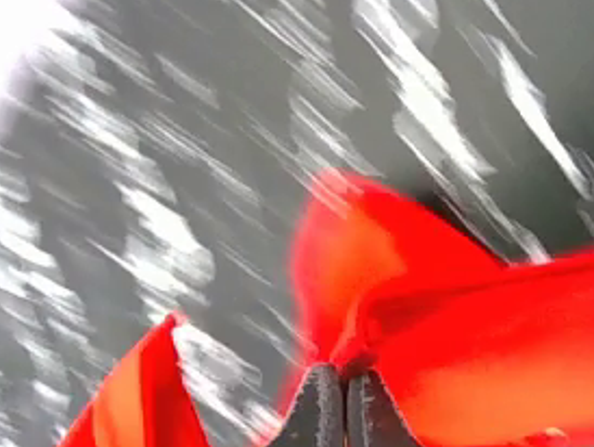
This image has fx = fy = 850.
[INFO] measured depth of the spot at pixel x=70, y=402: 0.61 m
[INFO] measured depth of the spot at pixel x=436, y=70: 0.38 m
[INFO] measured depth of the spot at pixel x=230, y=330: 0.48 m
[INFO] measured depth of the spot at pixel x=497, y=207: 0.36 m
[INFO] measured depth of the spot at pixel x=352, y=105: 0.41 m
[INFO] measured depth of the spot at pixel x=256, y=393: 0.47 m
